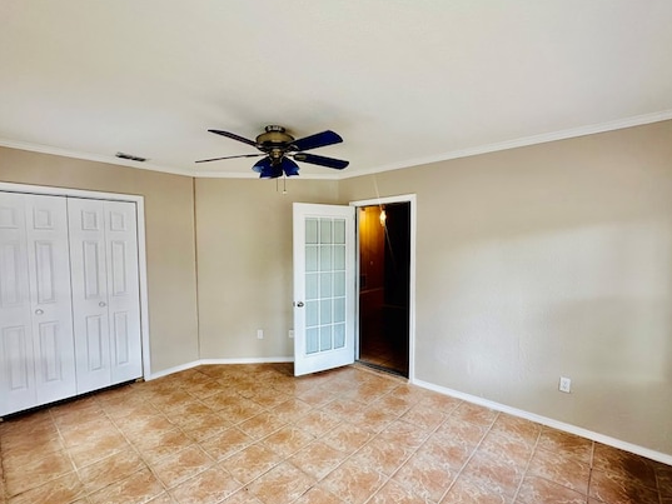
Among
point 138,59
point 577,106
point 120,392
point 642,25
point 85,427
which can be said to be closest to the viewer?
point 642,25

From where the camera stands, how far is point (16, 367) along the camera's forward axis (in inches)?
113

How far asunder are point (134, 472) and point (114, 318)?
1.85m

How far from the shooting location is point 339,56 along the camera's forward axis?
1597 mm

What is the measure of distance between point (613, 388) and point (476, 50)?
8.68 ft

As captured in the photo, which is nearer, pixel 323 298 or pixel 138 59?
pixel 138 59

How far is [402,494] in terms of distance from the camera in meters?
1.93

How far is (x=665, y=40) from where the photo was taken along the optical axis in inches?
57.3

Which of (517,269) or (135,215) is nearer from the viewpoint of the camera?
(517,269)

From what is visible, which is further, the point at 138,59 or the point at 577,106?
the point at 577,106

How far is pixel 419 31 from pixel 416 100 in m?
0.68

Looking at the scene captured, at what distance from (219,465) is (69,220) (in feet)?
8.99

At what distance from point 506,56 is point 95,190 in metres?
3.75

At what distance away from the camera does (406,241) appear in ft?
23.3

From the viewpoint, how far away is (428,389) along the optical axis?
134 inches

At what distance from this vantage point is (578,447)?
2.39 meters

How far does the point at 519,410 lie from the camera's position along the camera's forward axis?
284 cm

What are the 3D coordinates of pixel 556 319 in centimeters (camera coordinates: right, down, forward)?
(187, 58, 265)

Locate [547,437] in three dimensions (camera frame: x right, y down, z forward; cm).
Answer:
(174, 152, 253)

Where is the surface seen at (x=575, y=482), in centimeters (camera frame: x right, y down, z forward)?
(159, 153, 203)

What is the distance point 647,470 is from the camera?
2.11 metres

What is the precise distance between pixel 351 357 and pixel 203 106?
10.8 feet

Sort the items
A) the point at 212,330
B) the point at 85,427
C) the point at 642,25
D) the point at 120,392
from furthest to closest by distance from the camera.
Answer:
the point at 212,330 > the point at 120,392 > the point at 85,427 > the point at 642,25
